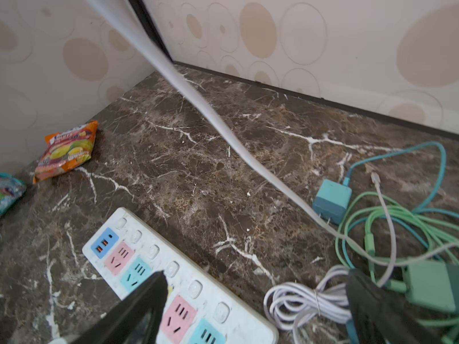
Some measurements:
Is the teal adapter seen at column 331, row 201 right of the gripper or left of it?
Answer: For the teal adapter seen at column 331, row 201, it's right.
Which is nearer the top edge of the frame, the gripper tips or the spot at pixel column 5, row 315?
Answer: The gripper tips are closer to the top edge than the spot at pixel column 5, row 315.
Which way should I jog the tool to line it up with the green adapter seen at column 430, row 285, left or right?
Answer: Right, that's it.
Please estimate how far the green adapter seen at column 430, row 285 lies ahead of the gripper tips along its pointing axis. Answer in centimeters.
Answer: That'd be 6.1 cm.
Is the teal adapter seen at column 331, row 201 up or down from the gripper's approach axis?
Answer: For pointing at the teal adapter seen at column 331, row 201, the required vertical shift in the end effector's frame is down.
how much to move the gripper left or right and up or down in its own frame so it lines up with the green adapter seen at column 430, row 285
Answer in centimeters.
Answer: Shift 17.8 cm to the right and 9.8 cm down.
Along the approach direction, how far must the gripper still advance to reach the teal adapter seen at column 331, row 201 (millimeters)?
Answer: About 153 mm along the axis.
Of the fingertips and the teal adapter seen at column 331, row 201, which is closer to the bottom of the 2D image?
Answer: The fingertips are nearer the bottom of the 2D image than the teal adapter seen at column 331, row 201.
